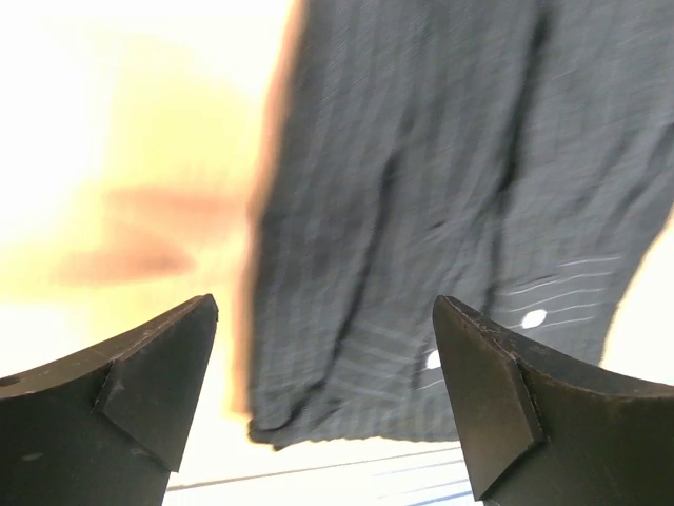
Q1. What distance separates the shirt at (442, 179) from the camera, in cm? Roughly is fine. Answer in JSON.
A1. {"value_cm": 18}

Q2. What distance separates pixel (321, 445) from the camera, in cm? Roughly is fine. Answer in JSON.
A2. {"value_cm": 26}

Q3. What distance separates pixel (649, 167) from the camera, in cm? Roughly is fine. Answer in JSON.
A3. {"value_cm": 24}

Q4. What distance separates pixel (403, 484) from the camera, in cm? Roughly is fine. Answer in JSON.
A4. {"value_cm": 32}

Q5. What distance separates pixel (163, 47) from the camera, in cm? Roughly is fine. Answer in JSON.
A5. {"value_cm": 12}

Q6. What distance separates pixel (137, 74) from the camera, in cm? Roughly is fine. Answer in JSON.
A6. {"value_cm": 12}

